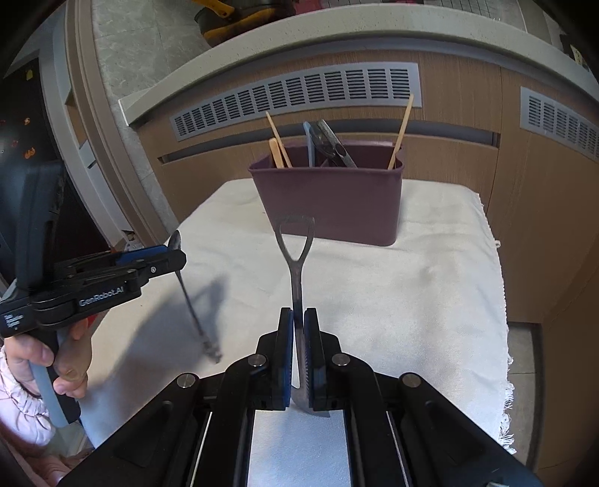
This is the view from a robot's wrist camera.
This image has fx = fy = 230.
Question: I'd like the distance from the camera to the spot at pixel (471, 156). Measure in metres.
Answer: 0.294 metres

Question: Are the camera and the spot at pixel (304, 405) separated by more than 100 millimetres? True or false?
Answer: true

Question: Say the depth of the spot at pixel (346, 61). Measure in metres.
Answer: 0.277 metres

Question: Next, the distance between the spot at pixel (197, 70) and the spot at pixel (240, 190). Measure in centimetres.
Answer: 30.2 centimetres

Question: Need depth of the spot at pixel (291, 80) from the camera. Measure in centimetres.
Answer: 33.4 centimetres

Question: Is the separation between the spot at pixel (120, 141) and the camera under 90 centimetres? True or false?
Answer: true

